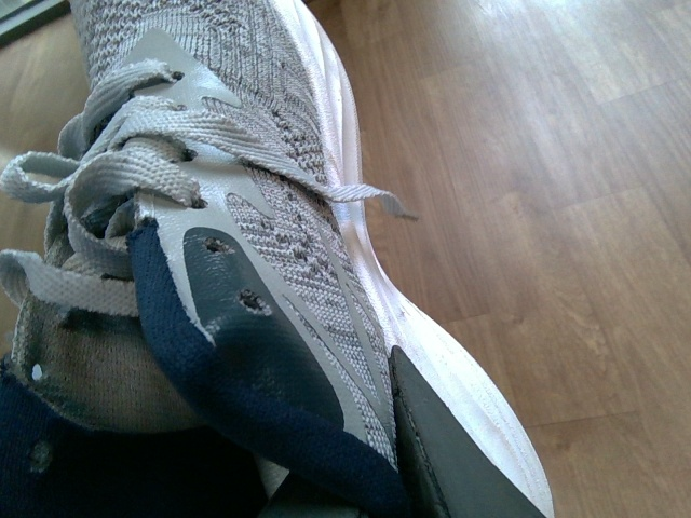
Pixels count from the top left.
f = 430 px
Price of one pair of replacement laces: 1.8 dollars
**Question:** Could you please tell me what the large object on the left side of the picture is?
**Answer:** It is a grey sneaker with a white sole.

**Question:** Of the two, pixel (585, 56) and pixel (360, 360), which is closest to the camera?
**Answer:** Pixel (360, 360)

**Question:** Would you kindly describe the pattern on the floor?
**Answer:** The floor has a brown wood-grain pattern with plank lines.

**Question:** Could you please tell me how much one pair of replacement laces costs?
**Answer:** One pair of replacement laces costs 1.8 dollars.

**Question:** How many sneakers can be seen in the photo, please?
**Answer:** There is one sneaker in the photo.

